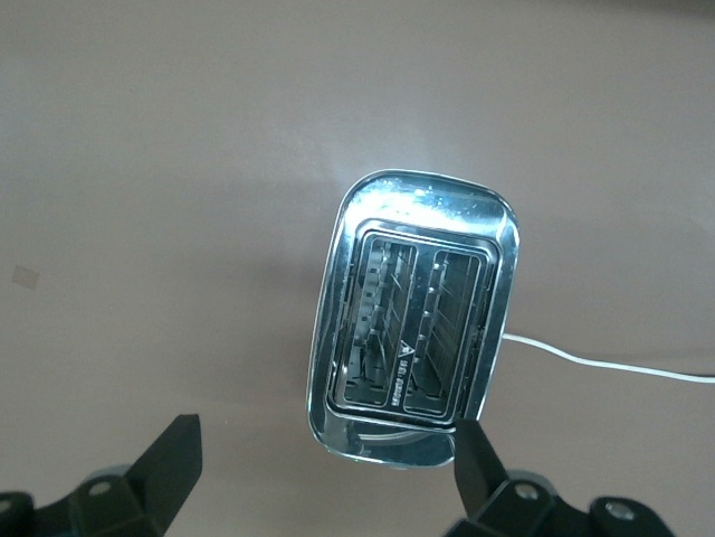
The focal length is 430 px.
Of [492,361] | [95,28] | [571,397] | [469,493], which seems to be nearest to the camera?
[469,493]

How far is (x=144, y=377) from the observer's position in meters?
0.544

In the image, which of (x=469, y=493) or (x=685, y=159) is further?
(x=685, y=159)

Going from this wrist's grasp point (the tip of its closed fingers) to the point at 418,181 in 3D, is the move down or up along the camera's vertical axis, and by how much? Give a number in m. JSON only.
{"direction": "up", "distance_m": 0.130}

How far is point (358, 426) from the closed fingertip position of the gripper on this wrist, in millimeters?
217

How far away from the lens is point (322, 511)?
1.887ft

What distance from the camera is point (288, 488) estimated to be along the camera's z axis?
0.569 metres

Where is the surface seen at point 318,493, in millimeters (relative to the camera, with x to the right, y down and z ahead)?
(-55, 297, 571)

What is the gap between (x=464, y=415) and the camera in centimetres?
37.2

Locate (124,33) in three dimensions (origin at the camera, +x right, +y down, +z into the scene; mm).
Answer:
(-270, -271, 489)

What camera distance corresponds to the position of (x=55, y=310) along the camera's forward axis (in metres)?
0.529

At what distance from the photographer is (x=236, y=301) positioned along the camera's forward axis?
21.00 inches

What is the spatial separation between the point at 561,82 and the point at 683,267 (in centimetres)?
27.8

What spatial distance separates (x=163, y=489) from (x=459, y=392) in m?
0.291

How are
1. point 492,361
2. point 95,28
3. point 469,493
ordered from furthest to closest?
1. point 95,28
2. point 492,361
3. point 469,493

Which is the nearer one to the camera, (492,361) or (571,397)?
(492,361)

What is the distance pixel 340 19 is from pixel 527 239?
0.341m

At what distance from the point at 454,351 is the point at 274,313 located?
24.6cm

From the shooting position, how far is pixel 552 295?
1.769 feet

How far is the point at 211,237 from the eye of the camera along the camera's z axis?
0.522m

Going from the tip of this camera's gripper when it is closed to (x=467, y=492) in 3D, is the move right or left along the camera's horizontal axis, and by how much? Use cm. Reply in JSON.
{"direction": "right", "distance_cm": 4.3}

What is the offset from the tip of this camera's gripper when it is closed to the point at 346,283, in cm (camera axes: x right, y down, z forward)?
(0.0, -4.9, 18.8)

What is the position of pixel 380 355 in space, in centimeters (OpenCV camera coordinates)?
(2.0, 8.7, 44.2)

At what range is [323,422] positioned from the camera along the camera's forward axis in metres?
0.366

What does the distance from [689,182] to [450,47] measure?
0.335 meters

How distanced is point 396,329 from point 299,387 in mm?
229

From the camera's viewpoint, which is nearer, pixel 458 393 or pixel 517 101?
pixel 458 393
